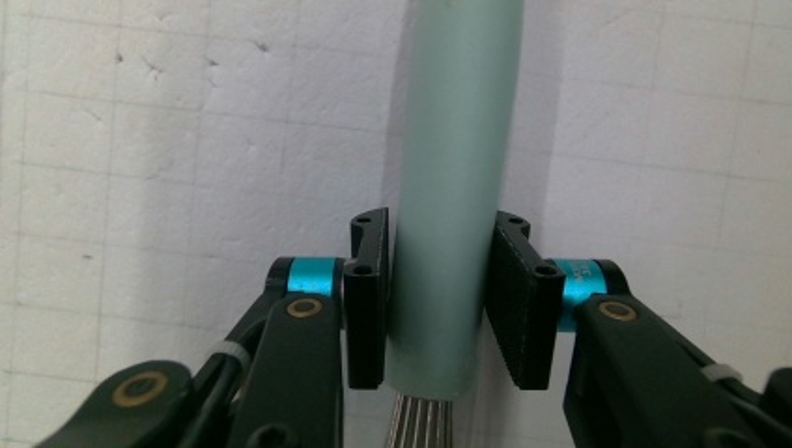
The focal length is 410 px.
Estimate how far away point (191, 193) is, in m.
0.11
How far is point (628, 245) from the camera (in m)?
0.11
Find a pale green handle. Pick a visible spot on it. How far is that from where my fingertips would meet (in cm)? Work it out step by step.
Where the fingertips would meet: pixel (430, 250), depth ≈ 11.4 cm
Pale green handle: pixel (469, 30), depth ≈ 7.5 cm
Ahead = object depth - fingertip depth = 7.5 - 11.4 = -3.9 cm
Right of the fingertips ≈ 0.4 cm
Down from the fingertips ≈ -4.4 cm
Straight-line distance = √(ahead² + right² + down²) = √((-3.9)² + 0.4² + (-4.4)²) = 5.9 cm
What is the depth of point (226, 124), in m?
0.11
